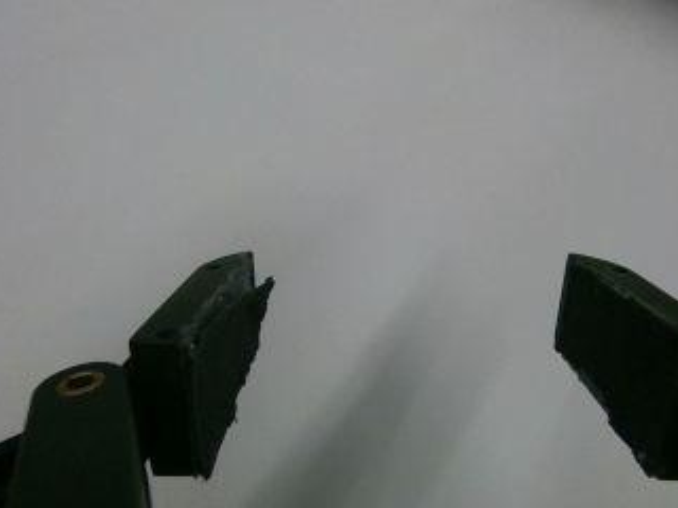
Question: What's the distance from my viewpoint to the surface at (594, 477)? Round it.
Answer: 15 centimeters

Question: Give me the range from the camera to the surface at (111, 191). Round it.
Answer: 20 centimeters

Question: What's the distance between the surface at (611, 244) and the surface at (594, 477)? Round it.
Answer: 11 centimeters

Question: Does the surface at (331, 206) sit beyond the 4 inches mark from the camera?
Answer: Yes

